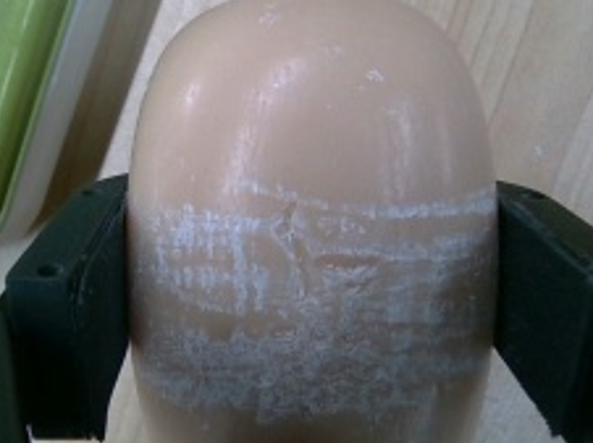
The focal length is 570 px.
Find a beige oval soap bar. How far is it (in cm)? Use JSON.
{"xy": [313, 203], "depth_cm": 6.5}
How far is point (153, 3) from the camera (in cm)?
13.6
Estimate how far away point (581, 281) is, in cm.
6.4
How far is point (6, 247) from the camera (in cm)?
14.8
